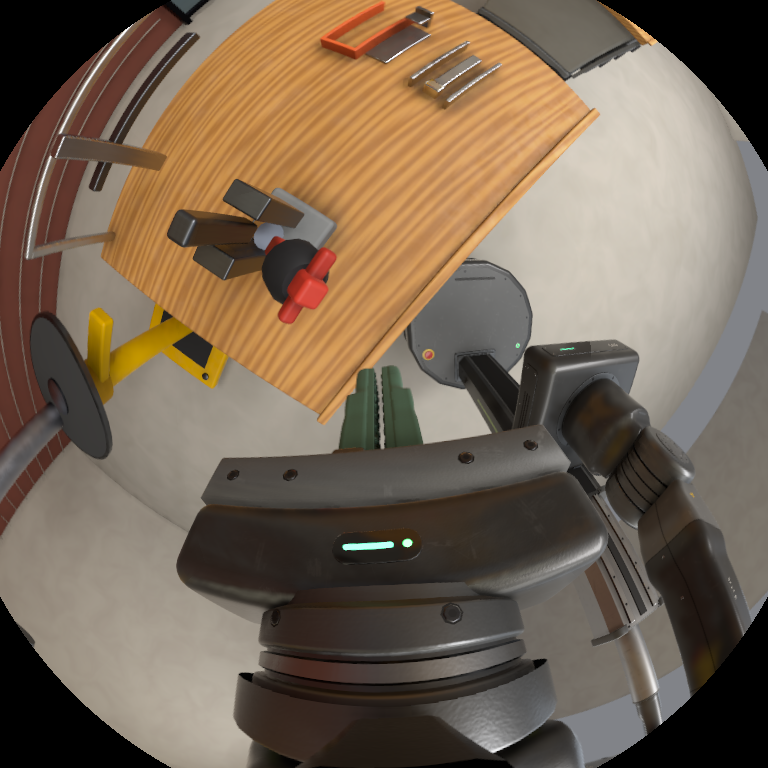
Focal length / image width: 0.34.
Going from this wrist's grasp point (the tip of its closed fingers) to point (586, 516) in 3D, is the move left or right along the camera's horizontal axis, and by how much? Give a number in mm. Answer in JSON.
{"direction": "right", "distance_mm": 50}

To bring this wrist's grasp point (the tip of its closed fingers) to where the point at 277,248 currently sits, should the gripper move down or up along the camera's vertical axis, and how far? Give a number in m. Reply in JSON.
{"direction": "up", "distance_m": 0.116}

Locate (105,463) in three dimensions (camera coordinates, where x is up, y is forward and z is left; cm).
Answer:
(-92.8, 174.4, 325.1)

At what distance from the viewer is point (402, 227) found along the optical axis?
0.39 m

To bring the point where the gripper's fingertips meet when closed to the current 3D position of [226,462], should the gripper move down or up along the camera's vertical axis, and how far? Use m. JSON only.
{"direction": "down", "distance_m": 0.028}

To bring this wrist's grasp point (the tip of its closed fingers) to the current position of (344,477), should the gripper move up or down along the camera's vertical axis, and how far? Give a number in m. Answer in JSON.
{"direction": "down", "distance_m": 0.027}

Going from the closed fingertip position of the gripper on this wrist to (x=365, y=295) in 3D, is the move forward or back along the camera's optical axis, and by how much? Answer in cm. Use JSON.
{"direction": "forward", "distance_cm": 28.1}

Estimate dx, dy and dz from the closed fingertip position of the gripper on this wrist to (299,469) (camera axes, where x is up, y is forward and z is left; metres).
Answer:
(-0.027, -0.091, 0.022)

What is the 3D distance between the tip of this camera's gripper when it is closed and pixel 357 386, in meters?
0.03

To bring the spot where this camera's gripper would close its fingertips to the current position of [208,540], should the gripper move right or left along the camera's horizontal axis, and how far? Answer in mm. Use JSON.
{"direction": "left", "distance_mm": 42}

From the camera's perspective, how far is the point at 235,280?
413mm

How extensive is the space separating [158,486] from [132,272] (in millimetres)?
2609

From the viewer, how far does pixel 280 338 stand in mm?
475

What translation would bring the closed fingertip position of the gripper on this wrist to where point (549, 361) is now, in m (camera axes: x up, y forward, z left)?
(0.033, 0.186, -0.256)

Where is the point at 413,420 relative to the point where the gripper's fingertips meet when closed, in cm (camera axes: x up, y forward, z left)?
(-1.7, -5.6, -1.5)

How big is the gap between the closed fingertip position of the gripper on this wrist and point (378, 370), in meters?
1.18

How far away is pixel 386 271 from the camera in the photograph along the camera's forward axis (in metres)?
0.43

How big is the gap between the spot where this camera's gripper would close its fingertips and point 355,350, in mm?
340

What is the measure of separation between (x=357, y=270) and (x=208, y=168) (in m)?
0.37

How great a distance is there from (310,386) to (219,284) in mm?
279
